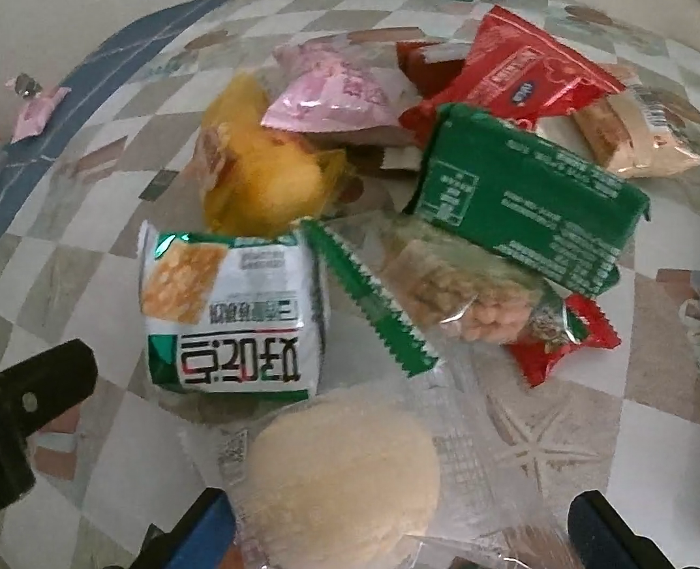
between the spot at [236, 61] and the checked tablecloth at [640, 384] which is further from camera spot at [236, 61]
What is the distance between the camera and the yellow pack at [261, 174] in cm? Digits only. 13.9
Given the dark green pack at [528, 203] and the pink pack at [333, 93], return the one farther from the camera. pink pack
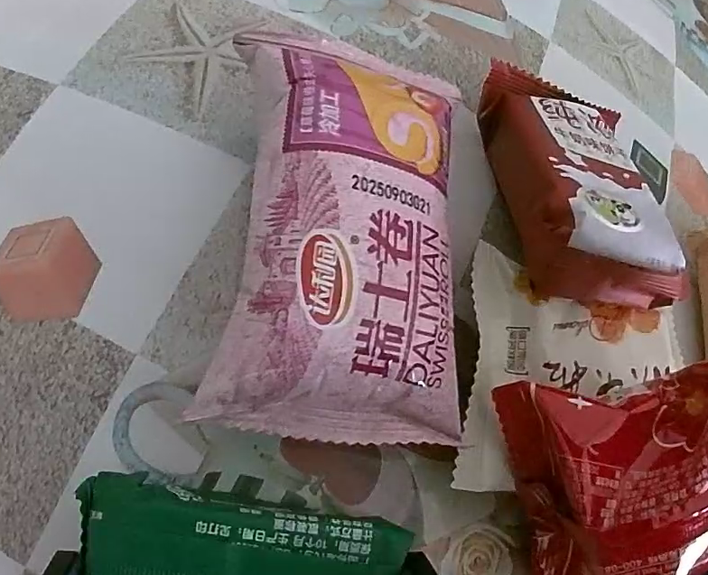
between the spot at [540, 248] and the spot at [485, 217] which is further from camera spot at [485, 217]
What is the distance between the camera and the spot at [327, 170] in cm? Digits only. 11.3
